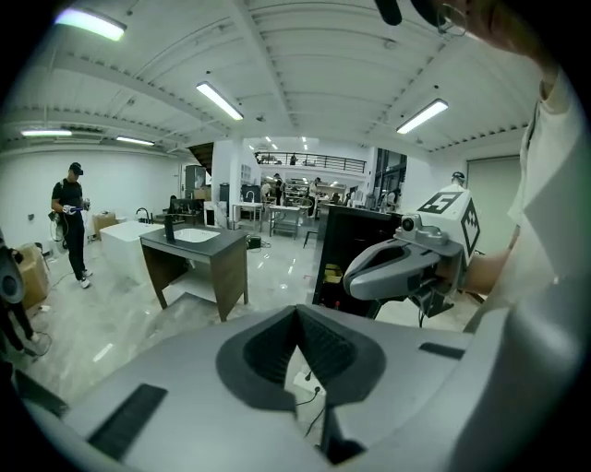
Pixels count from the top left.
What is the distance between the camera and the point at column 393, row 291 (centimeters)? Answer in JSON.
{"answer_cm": 12}
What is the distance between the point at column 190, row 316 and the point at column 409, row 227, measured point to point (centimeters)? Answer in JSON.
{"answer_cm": 164}
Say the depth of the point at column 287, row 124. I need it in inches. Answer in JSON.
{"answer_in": 110}
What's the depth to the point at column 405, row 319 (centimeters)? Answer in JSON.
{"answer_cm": 112}
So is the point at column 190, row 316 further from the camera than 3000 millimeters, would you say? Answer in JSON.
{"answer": false}
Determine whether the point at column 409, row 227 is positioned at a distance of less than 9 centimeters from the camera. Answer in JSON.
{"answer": false}
